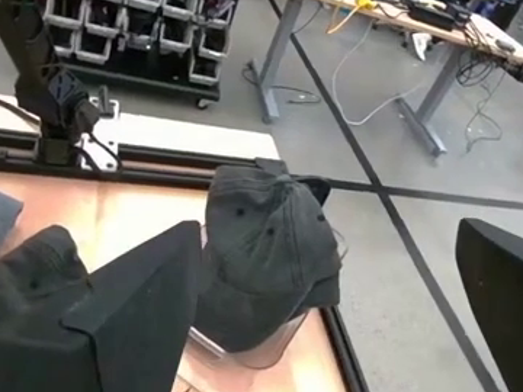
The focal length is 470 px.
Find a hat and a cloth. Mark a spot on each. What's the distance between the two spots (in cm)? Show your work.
Hat: pixel (270, 262), depth ≈ 51.7 cm
Cloth: pixel (41, 272), depth ≈ 51.8 cm
Difference in the image plane ≈ 25.7 cm
Depth difference = 51.8 - 51.7 = 0.1 cm
Distance = √(difference in the image plane² + depth difference²) = √(25.7² + 0.1²) = 25.7 cm
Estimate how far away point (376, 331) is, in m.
1.783
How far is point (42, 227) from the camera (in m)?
0.612
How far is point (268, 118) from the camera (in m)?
2.654
